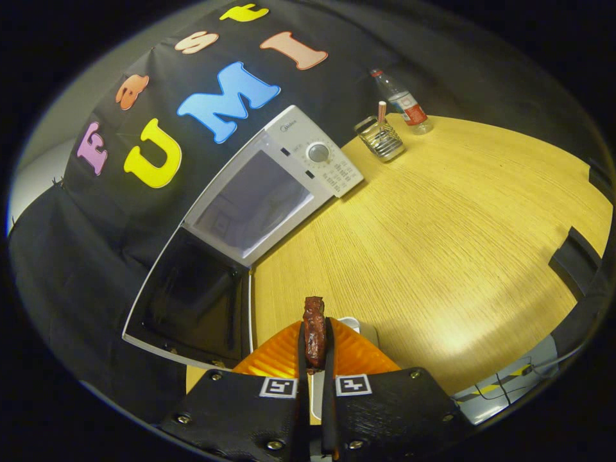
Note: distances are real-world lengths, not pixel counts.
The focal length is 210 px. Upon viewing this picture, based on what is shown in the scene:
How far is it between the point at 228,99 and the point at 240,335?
0.87 meters

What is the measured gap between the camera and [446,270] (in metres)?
0.20

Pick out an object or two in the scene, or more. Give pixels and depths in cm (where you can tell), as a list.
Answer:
- wooden table [444,256]: 20.8 cm
- white microwave [296,161]: 37.3 cm
- red label [406,103]: 33.7 cm
- floor [503,385]
- straw-like stick [382,114]: 32.6 cm
- orange ribbed plate [358,357]: 8.4 cm

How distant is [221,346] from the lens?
27.3cm

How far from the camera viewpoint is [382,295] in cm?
23.6

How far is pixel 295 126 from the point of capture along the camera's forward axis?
1.065 feet

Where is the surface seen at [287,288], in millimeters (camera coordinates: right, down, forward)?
(-40, 124, 381)

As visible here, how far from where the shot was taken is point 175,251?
352mm

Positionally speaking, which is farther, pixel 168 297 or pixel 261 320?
pixel 261 320

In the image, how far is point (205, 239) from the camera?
457 mm

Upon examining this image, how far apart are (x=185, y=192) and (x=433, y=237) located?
91.2 cm

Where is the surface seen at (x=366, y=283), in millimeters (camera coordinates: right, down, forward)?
(79, 80, 266)

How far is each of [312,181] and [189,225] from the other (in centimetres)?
29.5

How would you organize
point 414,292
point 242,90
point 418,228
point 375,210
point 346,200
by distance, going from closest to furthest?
point 414,292 → point 418,228 → point 375,210 → point 346,200 → point 242,90

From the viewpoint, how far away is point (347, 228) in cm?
37.5

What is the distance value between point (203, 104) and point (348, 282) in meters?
0.87

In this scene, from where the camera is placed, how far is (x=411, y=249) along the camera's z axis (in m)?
0.25

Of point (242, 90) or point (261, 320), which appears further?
point (242, 90)
